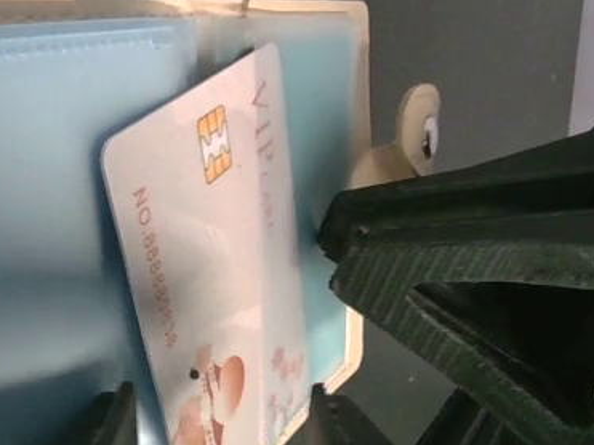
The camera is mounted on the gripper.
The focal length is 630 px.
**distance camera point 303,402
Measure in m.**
0.158 m

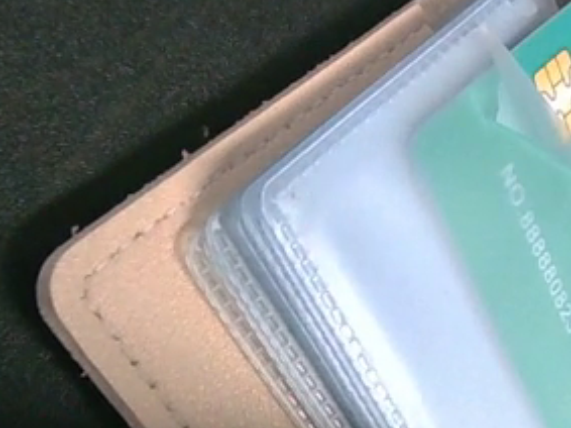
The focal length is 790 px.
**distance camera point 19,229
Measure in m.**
0.078 m

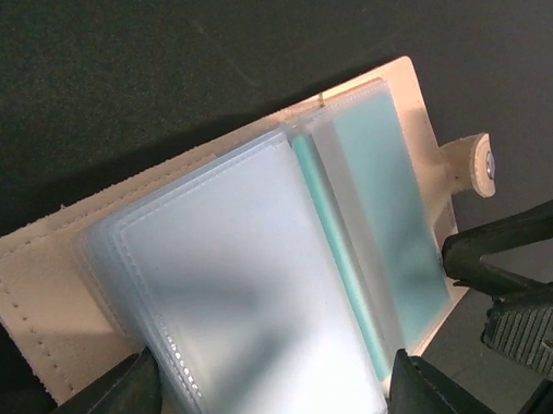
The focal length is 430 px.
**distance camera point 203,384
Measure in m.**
0.090 m

